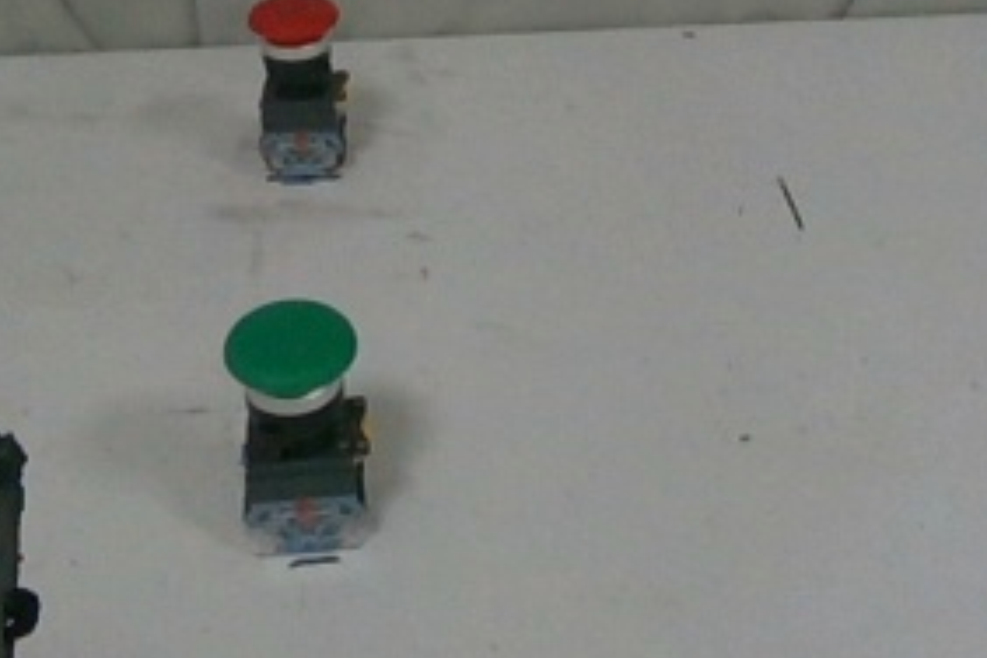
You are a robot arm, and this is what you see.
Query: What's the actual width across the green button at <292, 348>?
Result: That'd be about 0.036 m.
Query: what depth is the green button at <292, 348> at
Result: About 0.392 m.
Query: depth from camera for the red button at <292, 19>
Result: It's roughly 0.578 m from the lens.
